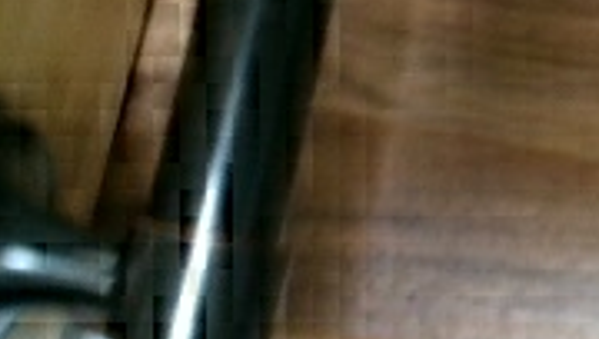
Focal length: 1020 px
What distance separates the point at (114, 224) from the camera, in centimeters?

23.6 cm

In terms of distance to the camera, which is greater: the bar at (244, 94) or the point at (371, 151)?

the point at (371, 151)

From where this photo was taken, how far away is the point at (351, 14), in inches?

9.1 in

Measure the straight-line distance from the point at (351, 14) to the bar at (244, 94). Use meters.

0.077 m

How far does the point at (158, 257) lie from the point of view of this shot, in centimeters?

15.9 cm

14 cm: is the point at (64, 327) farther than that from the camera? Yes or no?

yes

